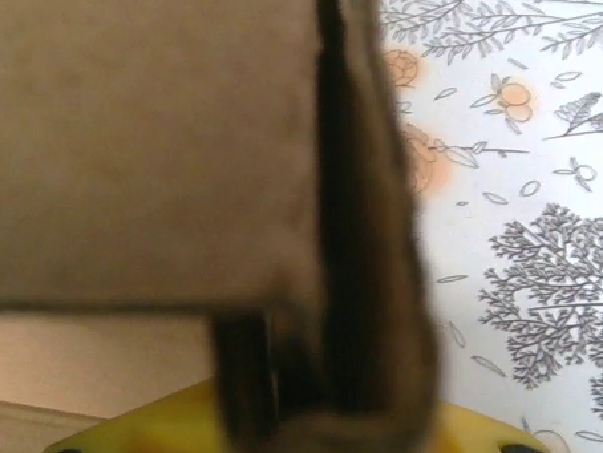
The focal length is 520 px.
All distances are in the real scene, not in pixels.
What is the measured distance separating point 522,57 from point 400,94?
5.0 cm

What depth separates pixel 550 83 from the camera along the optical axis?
0.188 metres

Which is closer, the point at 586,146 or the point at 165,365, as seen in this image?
the point at 165,365

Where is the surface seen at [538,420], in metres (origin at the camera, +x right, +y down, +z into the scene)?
(0.065, 0.053, 0.147)

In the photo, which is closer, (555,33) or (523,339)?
(523,339)

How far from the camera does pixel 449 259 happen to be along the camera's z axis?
16.5 cm

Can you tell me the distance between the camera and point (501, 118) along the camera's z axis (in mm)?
183

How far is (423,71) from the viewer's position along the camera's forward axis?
0.192 meters

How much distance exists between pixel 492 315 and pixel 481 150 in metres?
0.057

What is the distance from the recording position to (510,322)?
0.157 m

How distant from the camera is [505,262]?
0.538 ft

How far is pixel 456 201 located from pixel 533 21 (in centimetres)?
8.6

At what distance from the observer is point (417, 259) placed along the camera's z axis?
0.543 ft

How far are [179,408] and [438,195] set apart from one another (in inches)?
4.78

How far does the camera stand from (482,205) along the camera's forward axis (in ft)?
0.562

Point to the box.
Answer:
(80, 89)

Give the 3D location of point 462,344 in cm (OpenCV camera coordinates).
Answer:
(4.7, 3.4, 15.5)

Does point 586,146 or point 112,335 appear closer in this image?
point 112,335
